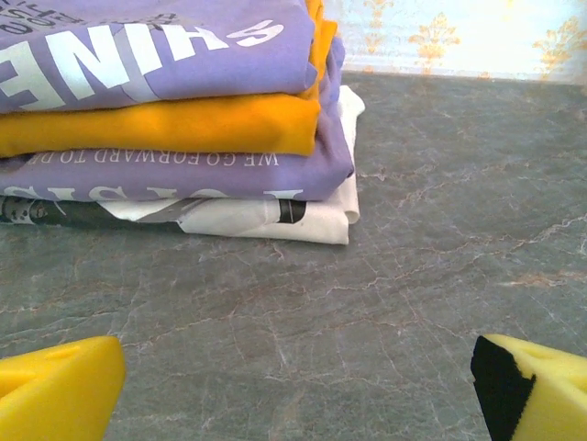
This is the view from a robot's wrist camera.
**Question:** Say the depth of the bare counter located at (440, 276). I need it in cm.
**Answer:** It's 20.8 cm away.

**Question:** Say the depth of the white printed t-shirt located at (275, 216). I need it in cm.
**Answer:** It's 21.4 cm away.

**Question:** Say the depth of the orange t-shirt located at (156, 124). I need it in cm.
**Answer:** It's 18.3 cm away.

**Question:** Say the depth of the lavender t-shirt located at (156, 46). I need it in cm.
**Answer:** It's 16.9 cm away.

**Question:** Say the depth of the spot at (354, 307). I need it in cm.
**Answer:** It's 19.3 cm away.

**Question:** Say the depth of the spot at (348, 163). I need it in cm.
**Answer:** It's 20.8 cm away.

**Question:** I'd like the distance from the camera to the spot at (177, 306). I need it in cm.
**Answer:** It's about 19.2 cm away.

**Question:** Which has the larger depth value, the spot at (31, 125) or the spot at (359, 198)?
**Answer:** It's the spot at (359, 198).

